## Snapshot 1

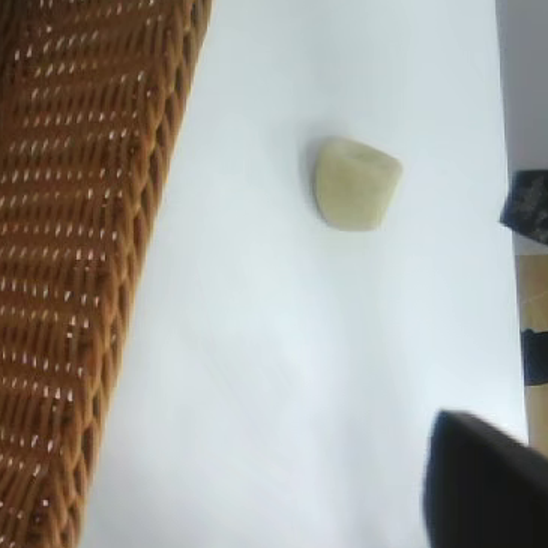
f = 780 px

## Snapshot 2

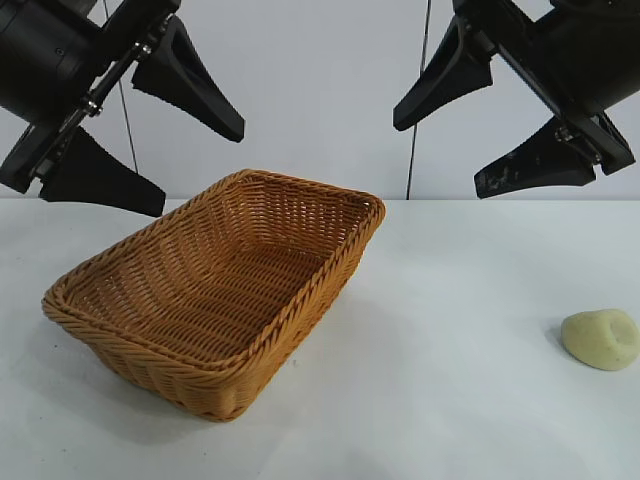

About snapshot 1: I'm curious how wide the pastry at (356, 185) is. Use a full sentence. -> The span of the pastry at (356, 185) from edge to edge is 5.2 centimeters.
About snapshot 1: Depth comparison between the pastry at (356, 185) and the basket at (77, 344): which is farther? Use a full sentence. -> Between the pastry at (356, 185) and the basket at (77, 344), the more distant from the lens is the pastry.
